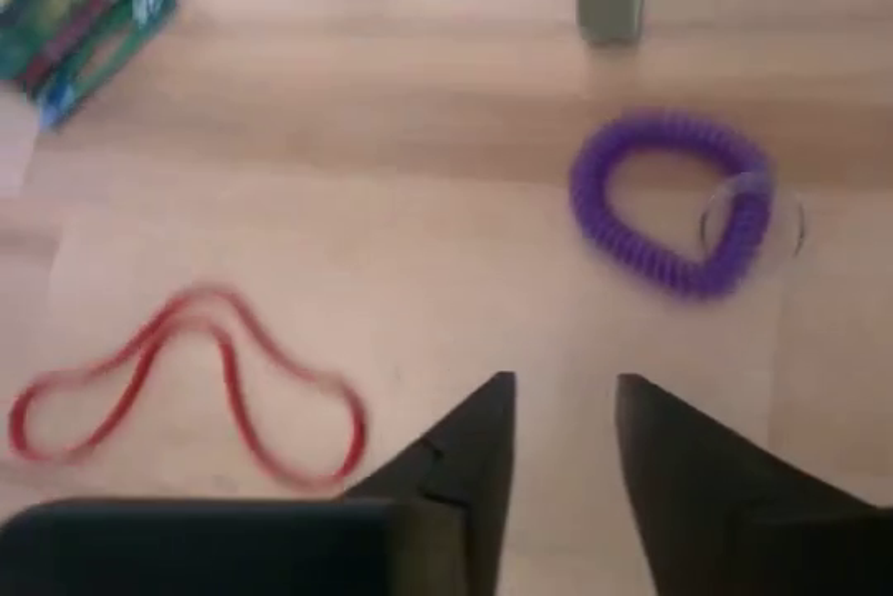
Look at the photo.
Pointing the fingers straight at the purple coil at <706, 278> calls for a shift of 3.7cm right and 1.3cm up.
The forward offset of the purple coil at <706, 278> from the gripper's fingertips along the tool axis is 3.6cm.
